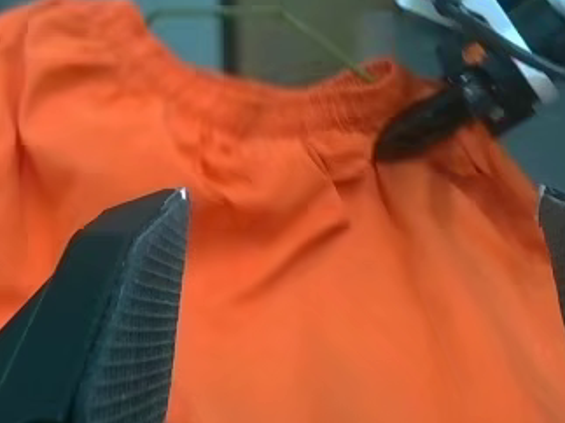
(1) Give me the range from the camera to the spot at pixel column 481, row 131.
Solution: ~389 millimetres
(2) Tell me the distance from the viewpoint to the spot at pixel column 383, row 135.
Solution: ~402 millimetres
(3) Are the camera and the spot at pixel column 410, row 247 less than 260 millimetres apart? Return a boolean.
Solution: False
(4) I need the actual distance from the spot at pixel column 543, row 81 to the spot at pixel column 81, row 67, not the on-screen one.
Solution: ~239 millimetres
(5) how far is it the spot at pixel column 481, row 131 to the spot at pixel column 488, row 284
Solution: ~86 millimetres
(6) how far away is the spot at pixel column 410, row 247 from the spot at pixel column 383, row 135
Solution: ~66 millimetres
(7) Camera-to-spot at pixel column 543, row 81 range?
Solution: ~351 millimetres
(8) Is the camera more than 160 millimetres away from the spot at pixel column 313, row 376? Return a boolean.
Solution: True
